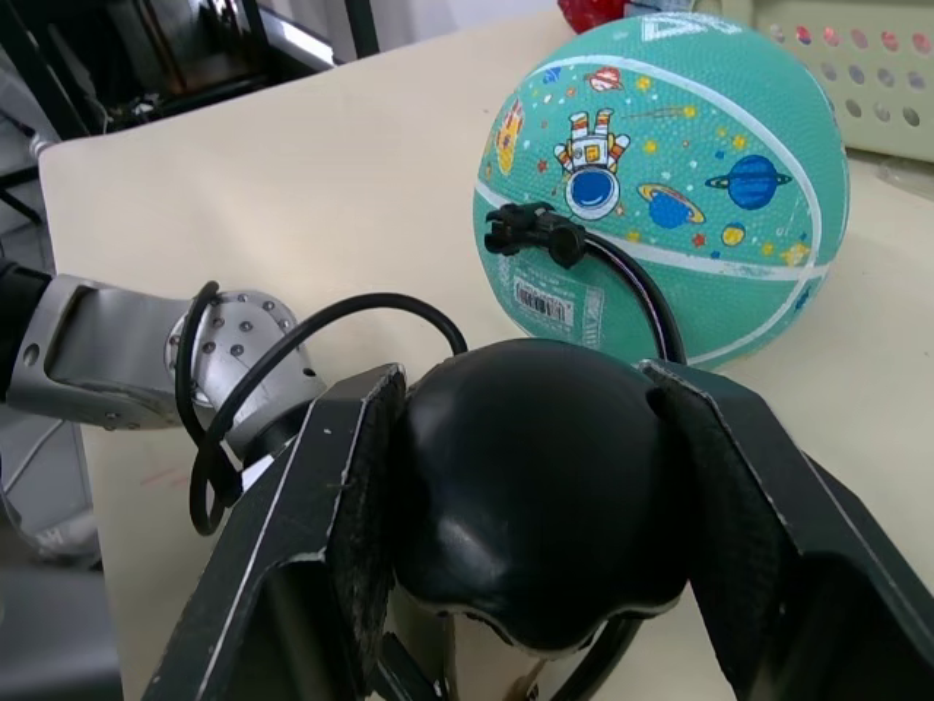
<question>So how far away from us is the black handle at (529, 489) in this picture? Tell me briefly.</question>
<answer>The z-distance from the camera to the black handle at (529, 489) is 2.8 in.</answer>
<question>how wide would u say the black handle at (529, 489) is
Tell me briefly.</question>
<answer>To grasp the black handle at (529, 489), the gripper must open about 1.5 in.</answer>
